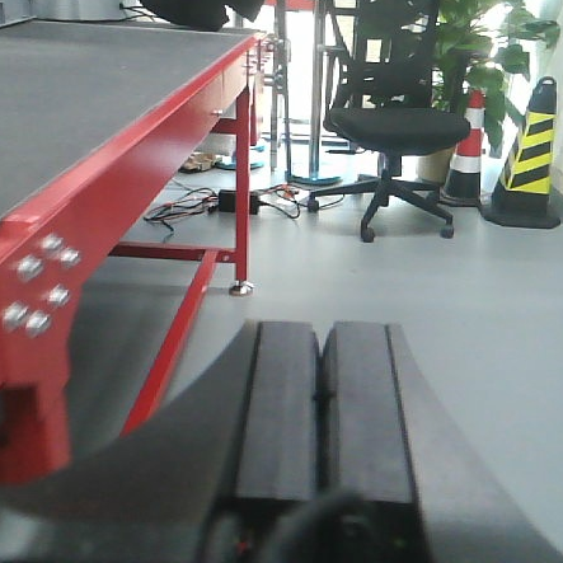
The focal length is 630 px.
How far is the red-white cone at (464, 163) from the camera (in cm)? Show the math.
Actual size ≈ 53.0 cm
Opposite edges: (458, 204), (475, 89)
Size in pixels = √((475 - 458)² + (204 - 89)²) = 116 px
Distance from the camera = focal length · actual size / size in pixels = 630 · 53.0 / 116 = 287.8 cm
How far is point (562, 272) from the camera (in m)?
2.299
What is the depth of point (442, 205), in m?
2.947
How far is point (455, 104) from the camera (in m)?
2.667
